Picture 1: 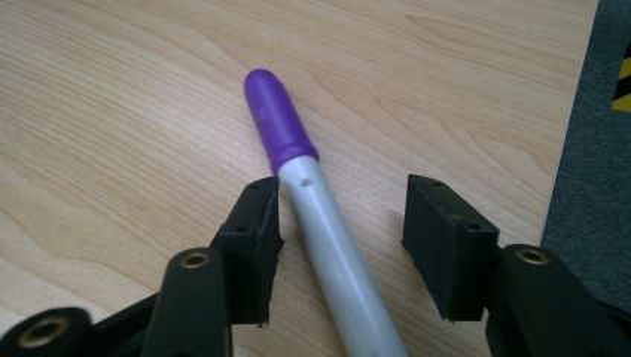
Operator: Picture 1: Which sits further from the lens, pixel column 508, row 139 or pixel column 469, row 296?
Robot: pixel column 508, row 139
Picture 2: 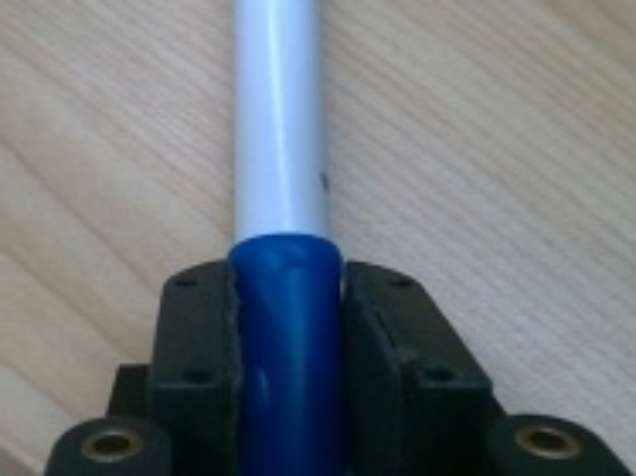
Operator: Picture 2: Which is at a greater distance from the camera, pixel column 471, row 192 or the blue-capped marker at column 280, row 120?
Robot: pixel column 471, row 192
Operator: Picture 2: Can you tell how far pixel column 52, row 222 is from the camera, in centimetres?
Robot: 11.7cm
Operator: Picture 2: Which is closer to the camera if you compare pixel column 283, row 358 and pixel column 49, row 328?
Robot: pixel column 283, row 358
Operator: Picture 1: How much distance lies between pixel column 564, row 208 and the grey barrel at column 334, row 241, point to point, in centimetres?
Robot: 78.6cm
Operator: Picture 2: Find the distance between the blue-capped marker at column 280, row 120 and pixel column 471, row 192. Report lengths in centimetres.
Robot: 4.4cm
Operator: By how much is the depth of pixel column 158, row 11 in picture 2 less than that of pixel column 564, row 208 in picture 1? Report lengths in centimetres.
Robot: 53.8cm
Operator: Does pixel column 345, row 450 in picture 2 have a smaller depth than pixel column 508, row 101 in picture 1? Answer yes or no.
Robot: yes
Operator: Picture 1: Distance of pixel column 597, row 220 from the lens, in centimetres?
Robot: 65.9cm
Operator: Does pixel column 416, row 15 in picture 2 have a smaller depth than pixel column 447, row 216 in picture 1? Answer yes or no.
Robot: no
